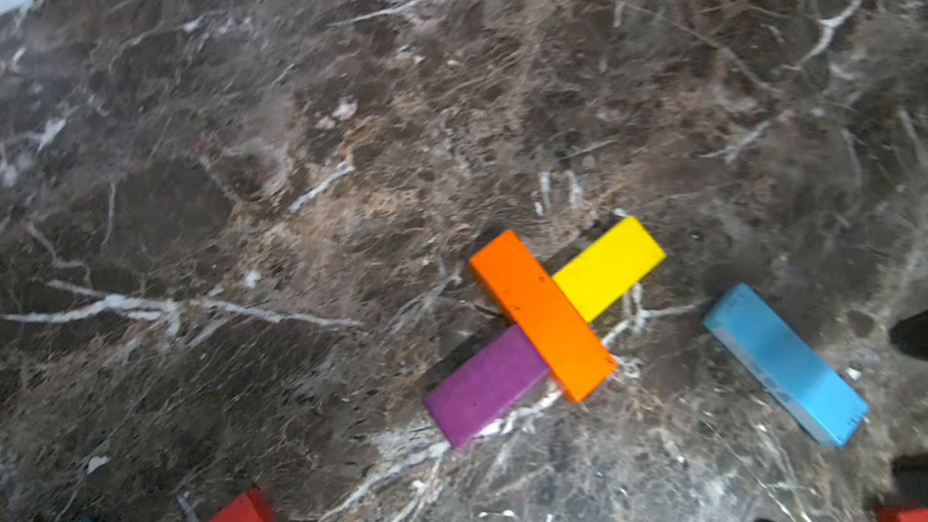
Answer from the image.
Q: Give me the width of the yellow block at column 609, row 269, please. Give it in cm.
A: roughly 3.0 cm
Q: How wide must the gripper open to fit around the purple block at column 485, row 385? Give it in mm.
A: Around 29 mm across.
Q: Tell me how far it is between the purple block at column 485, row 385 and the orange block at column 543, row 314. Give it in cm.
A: It's about 4.5 cm.
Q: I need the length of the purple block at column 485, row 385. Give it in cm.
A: I'd put the purple block at column 485, row 385 at 5.9 cm.
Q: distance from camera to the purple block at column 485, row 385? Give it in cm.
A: The camera is 22.3 cm from the purple block at column 485, row 385.
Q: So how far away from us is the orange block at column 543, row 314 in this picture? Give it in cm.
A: 23.6 cm from the camera.
